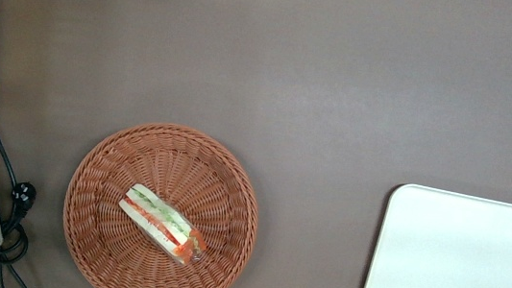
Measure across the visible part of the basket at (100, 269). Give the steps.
Physical size ≈ 29.5 cm
Edge pixels: (63, 218), (257, 218)
Apparent size = 257 - 63 = 194 px
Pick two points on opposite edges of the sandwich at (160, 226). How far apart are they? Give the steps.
Physical size ≈ 5.2 cm
Edge pixels: (150, 237), (175, 210)
Apparent size = √((175 - 150)² + (237 - 210)²) = 37 px
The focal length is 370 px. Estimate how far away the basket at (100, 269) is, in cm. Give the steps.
Distance = focal length · physical size / apparent size = 370 · 29.5 / 194 = 56.3 cm
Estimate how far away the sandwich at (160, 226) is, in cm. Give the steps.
Distance = focal length · physical size / apparent size = 370 · 5.2 / 37 = 52.0 cm
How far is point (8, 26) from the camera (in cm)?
57.2
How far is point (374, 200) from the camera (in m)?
0.614
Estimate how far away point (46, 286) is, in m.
0.639
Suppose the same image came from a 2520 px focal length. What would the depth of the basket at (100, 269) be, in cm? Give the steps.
Distance = focal length · physical size / apparent size = 2520 · 29.5 / 194 = 383.2 cm
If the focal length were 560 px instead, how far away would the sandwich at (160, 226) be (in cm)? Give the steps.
Distance = focal length · physical size / apparent size = 560 · 5.2 / 37 = 78.7 cm
